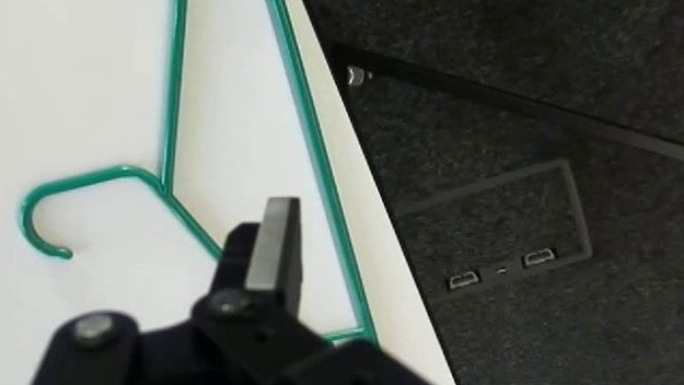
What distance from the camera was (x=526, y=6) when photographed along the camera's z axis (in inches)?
48.27

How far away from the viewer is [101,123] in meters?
0.531

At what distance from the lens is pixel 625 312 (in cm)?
145.4

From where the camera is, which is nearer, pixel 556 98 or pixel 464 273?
pixel 556 98

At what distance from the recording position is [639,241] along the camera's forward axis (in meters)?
1.395

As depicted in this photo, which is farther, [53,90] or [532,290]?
[532,290]

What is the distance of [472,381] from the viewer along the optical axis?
1.516 metres

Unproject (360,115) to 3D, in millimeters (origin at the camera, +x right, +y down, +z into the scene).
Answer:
(33, -136, 1304)

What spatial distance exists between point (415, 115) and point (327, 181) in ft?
2.582

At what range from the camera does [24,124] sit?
532 mm

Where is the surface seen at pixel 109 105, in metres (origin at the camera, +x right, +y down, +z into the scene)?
(-0.163, -0.062, 0.525)

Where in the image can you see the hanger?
(165, 187)

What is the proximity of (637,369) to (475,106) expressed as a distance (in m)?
0.645

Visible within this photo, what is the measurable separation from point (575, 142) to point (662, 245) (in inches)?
10.77

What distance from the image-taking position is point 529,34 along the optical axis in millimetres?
1245

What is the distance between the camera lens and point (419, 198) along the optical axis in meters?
1.365

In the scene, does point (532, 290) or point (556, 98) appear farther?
point (532, 290)

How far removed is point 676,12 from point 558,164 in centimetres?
32.4
